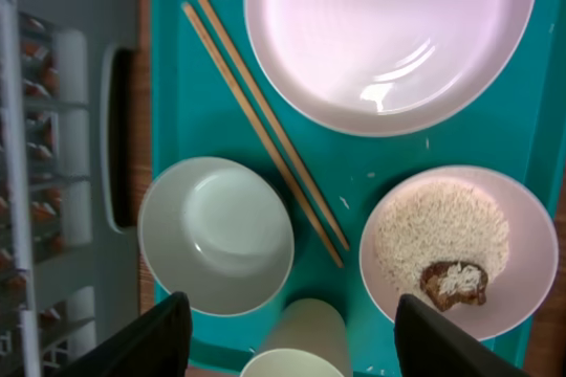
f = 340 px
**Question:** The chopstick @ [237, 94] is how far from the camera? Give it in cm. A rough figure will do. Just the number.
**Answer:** 27

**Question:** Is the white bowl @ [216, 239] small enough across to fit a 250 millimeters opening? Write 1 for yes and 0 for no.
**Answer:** 1

